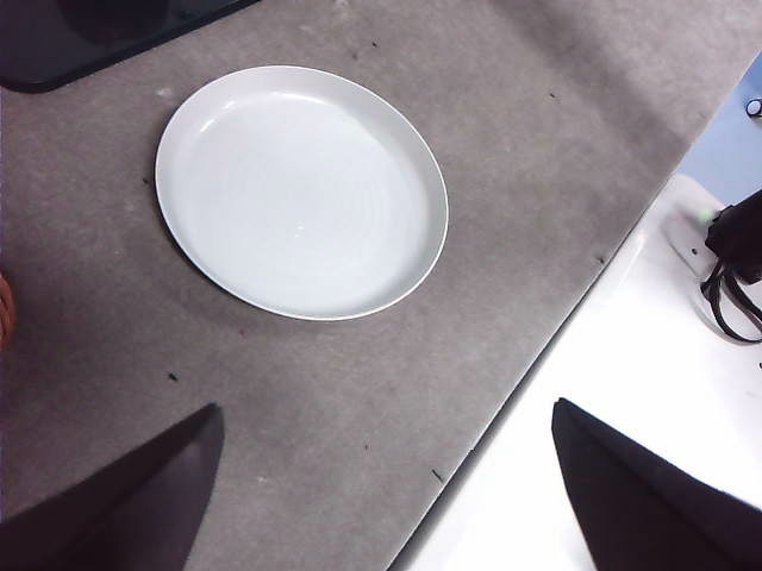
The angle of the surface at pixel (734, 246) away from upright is 15 deg.
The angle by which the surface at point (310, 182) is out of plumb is 90 deg.
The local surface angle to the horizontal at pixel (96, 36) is 1 deg.
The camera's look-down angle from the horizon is 60 deg.
